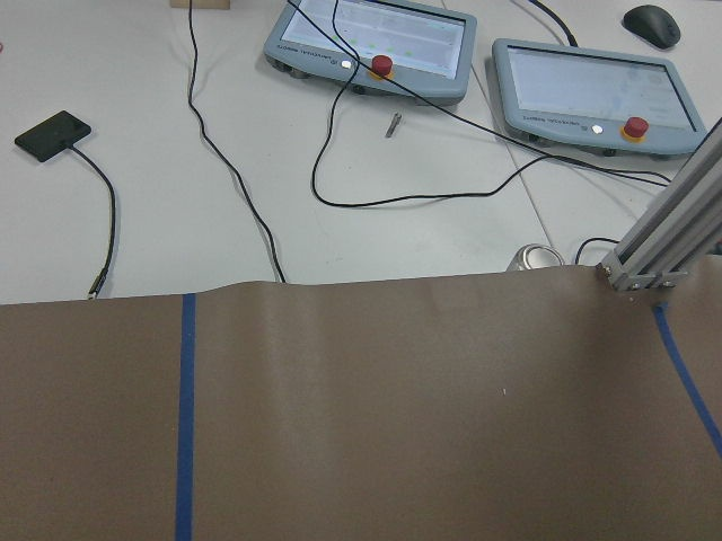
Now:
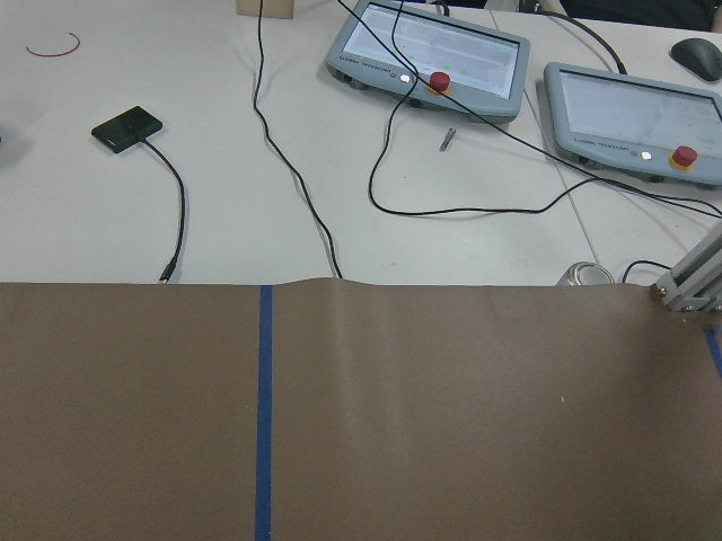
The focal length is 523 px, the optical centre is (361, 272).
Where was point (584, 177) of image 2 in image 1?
[536, 155]
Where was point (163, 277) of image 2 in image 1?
[92, 291]
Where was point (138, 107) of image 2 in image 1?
[64, 112]
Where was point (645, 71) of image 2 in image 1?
[597, 42]
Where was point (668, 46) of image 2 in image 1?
[620, 15]
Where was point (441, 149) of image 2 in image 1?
[387, 135]
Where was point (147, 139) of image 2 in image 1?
[74, 145]
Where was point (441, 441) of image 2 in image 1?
[376, 446]
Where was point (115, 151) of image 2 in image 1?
[41, 160]
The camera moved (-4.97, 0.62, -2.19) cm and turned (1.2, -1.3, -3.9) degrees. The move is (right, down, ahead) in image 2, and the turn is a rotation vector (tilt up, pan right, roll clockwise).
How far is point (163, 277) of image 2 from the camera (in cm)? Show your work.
In image 1: (92, 291)
Lens distortion: small
Corrected for the turn = (92, 291) rotated by (-1.2, 1.3, 3.9) degrees = (106, 284)
Disparity in x = 106 - 163 = -57 px
Pixels from centre = 106 - 361 = -255 px
Depth = (focal length · move right - pixels from centre · move ahead) / disparity = (523 · (-4.97) - (-255) · (-2.19)) / (-57) = (-2599.31 - 558.45) / (-57) = -3157.76 / (-57) = 55.4 cm
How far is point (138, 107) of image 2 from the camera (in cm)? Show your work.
In image 1: (64, 112)
Lens distortion: small
Corrected for the turn = (64, 112) rotated by (-1.2, 1.3, 3.9) degrees = (92, 107)
Disparity in x = 92 - 138 = -46 px
Pixels from centre = 92 - 361 = -269 px
Depth = (focal length · move right - pixels from centre · move ahead) / disparity = (523 · (-4.97) - (-269) · (-2.19)) / (-46) = (-2599.31 - 589.11) / (-46) = -3188.42 / (-46) = 69.3 cm
